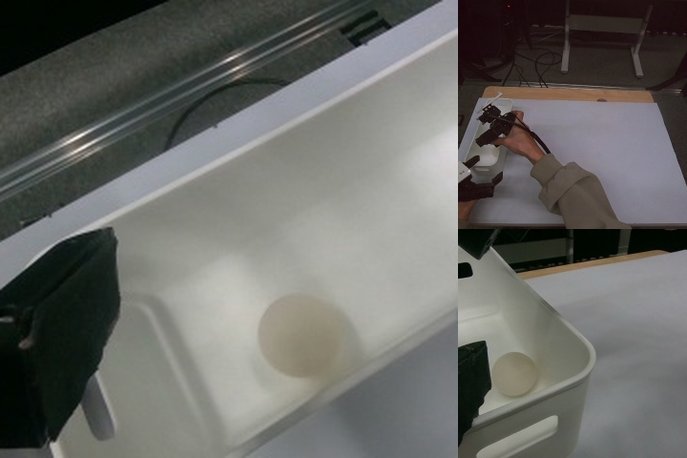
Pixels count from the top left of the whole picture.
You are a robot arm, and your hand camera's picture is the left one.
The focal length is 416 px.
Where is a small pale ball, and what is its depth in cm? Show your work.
Location: (298, 335)
Edges: (299, 294), (299, 377)
Apparent size = 377 − 294 = 83 px
Physical size ≈ 4.4 cm
Distance from the camera = focal length × physical size / apparent size = 416 × 4.4 / 83 = 22.1 cm
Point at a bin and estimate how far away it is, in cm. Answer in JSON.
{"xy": [419, 191], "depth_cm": 24.8}
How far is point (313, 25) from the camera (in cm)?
118.5
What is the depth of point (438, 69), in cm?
18.8
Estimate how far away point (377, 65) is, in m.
0.289
